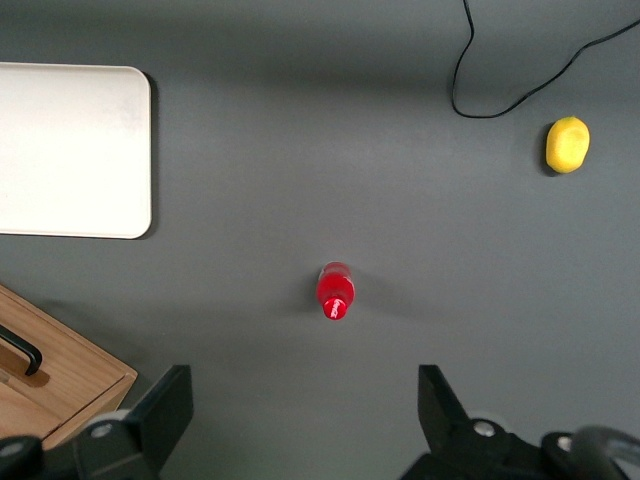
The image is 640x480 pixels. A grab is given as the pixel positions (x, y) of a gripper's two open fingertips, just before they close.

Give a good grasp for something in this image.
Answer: [[557, 176], [564, 116]]

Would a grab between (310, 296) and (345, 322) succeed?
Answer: Yes

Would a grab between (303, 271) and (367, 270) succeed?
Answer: No

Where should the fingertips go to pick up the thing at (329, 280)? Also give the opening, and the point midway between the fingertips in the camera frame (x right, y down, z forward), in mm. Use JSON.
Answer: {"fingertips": [[305, 299], [363, 292]], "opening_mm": 71, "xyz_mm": [12, 68, 467]}

